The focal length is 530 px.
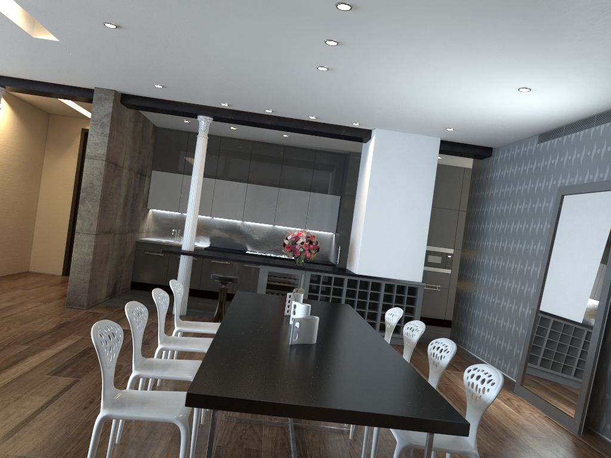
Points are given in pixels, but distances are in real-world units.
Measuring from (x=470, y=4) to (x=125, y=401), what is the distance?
3105mm

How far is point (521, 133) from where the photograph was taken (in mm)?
6565

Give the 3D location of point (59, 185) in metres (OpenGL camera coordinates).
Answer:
(-4.62, 0.82, -9.95)

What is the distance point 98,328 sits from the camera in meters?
2.69

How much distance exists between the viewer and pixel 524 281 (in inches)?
250

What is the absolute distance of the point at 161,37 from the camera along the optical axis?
15.5 feet

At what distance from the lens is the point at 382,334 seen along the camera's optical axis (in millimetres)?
7480

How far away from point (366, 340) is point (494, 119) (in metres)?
3.53

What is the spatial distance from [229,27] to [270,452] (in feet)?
10.5

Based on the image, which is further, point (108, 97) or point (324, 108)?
point (108, 97)

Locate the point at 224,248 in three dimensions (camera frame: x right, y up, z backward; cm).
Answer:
(-152, -37, -991)

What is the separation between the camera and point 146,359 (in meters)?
3.60

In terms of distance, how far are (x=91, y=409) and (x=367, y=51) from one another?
348 centimetres

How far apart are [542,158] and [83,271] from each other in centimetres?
605

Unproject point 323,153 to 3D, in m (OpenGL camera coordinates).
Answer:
(0.33, 1.43, -10.05)

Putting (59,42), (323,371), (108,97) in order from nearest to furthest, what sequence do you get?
1. (323,371)
2. (59,42)
3. (108,97)

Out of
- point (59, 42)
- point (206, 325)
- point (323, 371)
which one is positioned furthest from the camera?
point (59, 42)

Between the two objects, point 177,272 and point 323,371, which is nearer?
point 323,371

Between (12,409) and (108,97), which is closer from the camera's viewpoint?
(12,409)

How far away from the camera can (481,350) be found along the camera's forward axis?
7.30 m

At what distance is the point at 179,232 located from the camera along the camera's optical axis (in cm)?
1024

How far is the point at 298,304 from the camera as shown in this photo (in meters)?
3.96

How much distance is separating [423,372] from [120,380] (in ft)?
11.1
